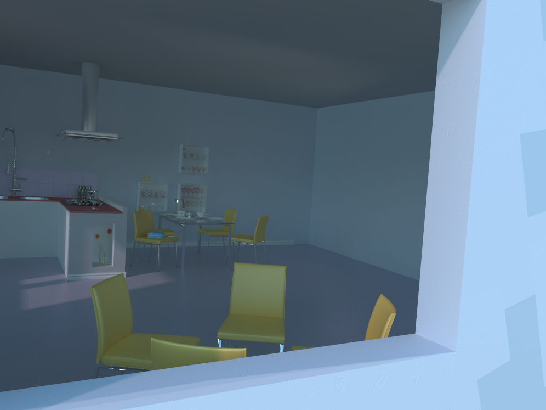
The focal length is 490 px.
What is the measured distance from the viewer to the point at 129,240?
7.49 m

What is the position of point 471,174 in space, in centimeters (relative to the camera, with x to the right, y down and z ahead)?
(69, -11, 169)

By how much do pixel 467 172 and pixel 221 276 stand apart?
14.7 ft

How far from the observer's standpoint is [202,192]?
25.6 ft

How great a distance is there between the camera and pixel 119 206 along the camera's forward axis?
18.6 feet

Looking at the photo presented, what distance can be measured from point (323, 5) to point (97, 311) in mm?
2519

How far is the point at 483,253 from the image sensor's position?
176cm

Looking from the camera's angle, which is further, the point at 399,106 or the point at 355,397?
the point at 399,106

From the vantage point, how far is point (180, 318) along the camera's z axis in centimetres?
420

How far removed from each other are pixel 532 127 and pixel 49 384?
2822mm

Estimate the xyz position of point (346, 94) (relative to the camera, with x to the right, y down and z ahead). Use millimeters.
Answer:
(1090, -1629, 7182)

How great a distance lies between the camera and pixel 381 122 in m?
7.27

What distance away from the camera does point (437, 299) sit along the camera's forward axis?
1.82 meters

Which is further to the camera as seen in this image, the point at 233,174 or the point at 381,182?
the point at 233,174

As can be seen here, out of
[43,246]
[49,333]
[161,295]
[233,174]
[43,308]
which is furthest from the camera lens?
[233,174]

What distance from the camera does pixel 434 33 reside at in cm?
392

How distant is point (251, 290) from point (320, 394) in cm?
172

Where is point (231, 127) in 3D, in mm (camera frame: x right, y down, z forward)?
(-691, -1301, 8117)

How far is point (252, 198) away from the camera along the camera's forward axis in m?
8.42

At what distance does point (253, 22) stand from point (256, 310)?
7.52ft

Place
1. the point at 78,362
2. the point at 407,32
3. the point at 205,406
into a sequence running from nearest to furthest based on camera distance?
the point at 205,406
the point at 78,362
the point at 407,32

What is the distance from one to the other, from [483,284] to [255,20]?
2.88 m

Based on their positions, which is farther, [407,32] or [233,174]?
[233,174]
